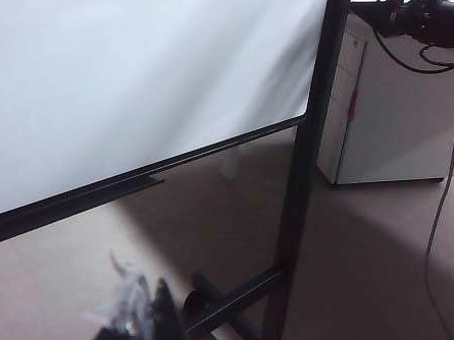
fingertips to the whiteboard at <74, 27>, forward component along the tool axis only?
Estimated 0.366 m.
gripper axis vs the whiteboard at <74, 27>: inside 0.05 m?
no
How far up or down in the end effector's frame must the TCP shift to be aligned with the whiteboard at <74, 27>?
The gripper should go 0.067 m down.
